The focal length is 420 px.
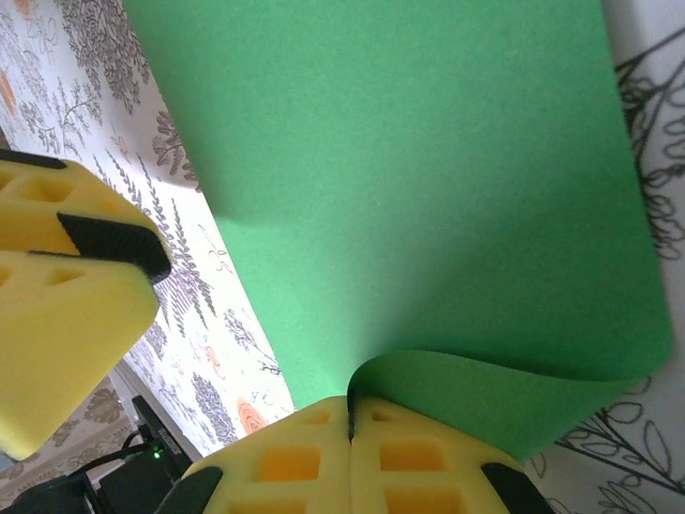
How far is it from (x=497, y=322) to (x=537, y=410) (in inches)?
0.54

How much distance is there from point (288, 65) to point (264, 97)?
0.036 feet

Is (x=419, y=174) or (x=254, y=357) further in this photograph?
(x=254, y=357)

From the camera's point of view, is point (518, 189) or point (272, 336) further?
point (272, 336)

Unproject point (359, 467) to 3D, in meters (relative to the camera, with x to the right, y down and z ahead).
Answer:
(0.002, 0.031, 0.061)

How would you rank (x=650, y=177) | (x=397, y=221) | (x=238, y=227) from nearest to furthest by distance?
(x=650, y=177)
(x=397, y=221)
(x=238, y=227)

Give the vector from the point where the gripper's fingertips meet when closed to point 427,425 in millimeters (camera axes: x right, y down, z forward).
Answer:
(13, -5, -19)

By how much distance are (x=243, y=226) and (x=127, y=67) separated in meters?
0.076

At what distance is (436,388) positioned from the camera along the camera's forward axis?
7.2 centimetres

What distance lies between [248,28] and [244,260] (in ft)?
0.203

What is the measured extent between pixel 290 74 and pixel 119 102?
4.47 inches

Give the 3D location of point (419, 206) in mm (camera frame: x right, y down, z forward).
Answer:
(12, -8, 67)

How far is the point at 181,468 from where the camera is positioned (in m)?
0.387

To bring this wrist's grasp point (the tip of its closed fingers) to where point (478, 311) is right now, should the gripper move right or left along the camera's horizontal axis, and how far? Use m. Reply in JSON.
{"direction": "right", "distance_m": 0.020}

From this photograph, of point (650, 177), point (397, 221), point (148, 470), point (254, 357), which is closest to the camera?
point (650, 177)

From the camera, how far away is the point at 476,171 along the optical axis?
57 mm

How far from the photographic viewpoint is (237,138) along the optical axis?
0.329 feet

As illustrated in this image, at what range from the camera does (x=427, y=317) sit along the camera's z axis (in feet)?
0.243

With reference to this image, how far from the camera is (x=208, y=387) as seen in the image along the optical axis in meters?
0.223

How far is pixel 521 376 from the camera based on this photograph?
6.0 cm

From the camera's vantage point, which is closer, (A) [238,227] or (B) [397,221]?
(B) [397,221]

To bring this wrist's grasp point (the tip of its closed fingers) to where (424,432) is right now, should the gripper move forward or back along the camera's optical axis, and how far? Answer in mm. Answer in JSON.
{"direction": "back", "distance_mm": 21}

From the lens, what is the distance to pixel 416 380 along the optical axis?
75 mm

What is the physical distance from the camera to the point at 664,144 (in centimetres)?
4.3

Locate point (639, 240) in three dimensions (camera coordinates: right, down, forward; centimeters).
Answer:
(3.4, -0.2, 4.7)

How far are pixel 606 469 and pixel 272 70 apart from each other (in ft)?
0.293

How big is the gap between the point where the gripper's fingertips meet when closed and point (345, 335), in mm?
18
